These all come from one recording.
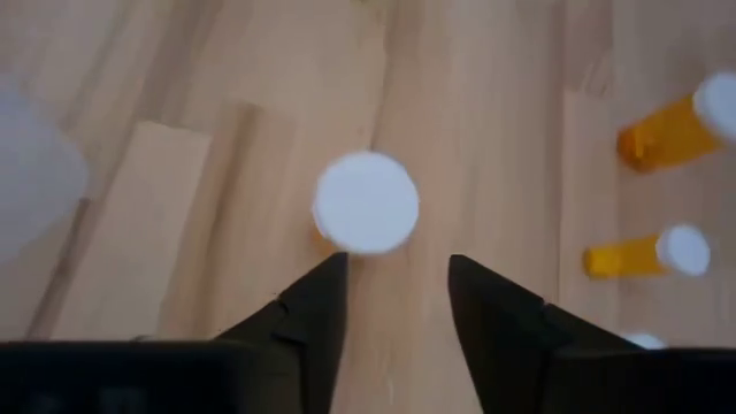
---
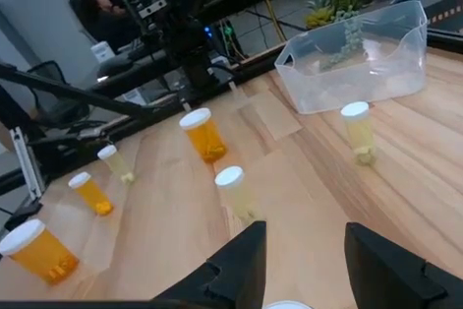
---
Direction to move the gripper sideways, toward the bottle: right.
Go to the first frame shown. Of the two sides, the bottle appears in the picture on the right.
